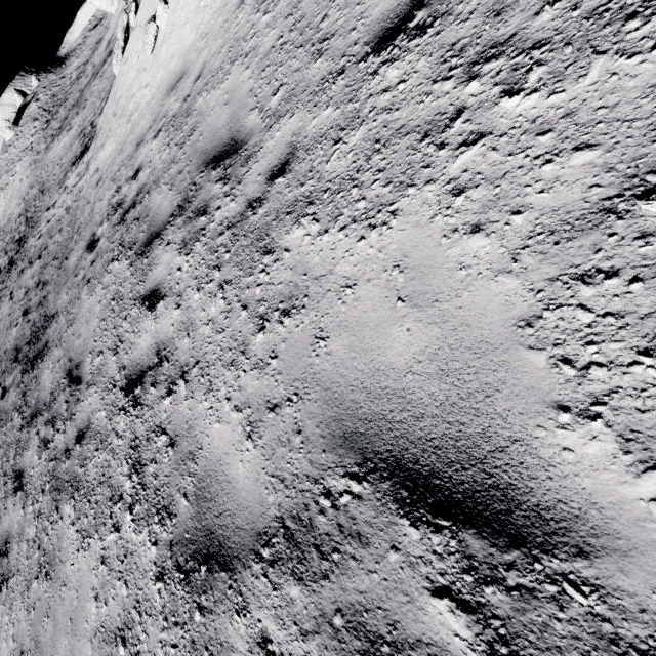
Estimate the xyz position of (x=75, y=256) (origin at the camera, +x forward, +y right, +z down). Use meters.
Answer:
(8.77, -6.75, -1.90)

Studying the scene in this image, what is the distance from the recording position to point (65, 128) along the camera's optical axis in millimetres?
33969

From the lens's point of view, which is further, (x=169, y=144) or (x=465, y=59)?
(x=169, y=144)

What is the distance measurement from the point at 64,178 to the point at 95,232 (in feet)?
57.1

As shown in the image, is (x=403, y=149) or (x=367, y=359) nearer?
(x=367, y=359)

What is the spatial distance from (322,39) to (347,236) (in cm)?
229

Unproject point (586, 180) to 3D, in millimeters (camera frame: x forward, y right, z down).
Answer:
(1370, 1081, -614)

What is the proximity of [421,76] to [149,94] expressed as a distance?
8.79 metres

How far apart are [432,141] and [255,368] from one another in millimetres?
1890

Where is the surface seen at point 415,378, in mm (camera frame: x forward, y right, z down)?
(1634, 437, 253)

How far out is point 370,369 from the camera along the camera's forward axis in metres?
1.82

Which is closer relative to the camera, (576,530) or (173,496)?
(576,530)

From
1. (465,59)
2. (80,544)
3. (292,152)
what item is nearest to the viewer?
(465,59)

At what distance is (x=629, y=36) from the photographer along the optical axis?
1405 millimetres

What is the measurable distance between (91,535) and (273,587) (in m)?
2.56

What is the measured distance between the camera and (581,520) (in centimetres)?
112

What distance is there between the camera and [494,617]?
1203mm

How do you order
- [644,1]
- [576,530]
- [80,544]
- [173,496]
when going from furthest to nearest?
[80,544] > [173,496] > [644,1] > [576,530]

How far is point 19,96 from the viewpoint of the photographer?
64000mm

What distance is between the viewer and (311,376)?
6.84 feet

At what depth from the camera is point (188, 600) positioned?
2176 millimetres

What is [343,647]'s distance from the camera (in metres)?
1.49

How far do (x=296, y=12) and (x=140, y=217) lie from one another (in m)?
3.59
